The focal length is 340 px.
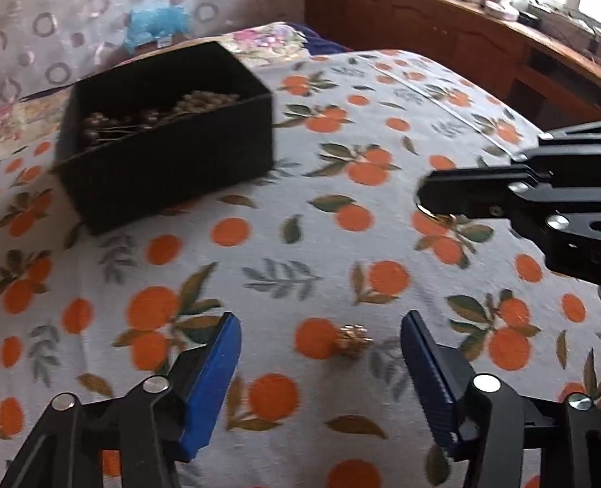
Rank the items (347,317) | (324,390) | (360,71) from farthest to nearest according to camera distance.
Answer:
1. (360,71)
2. (347,317)
3. (324,390)

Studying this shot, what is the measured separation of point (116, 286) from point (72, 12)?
197.3cm

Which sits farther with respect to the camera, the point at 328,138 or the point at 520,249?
the point at 328,138

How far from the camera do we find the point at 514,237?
18.7 cm

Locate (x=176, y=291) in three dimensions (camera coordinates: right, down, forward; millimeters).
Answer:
(-62, 24, 160)

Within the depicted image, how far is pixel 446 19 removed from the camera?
3.559ft

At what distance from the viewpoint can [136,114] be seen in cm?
24.2

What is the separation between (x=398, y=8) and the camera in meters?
1.26

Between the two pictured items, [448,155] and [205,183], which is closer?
[205,183]

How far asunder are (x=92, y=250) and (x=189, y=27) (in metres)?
1.96

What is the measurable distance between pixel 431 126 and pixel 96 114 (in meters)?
0.27

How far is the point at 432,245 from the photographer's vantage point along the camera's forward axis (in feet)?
0.59

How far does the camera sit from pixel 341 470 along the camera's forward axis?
110 mm

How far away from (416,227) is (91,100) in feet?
0.85

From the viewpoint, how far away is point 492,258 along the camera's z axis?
176 millimetres

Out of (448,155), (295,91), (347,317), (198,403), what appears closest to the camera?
(198,403)

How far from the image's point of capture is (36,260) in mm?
166

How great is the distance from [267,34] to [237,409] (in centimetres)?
141.0

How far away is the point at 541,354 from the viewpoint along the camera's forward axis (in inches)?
5.38

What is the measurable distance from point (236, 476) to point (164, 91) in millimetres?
270

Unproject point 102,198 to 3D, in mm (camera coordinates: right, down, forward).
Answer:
(-111, -24, 164)

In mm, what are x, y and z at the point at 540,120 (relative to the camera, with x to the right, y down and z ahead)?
(961, -496, 1032)

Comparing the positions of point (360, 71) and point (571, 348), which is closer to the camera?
point (571, 348)
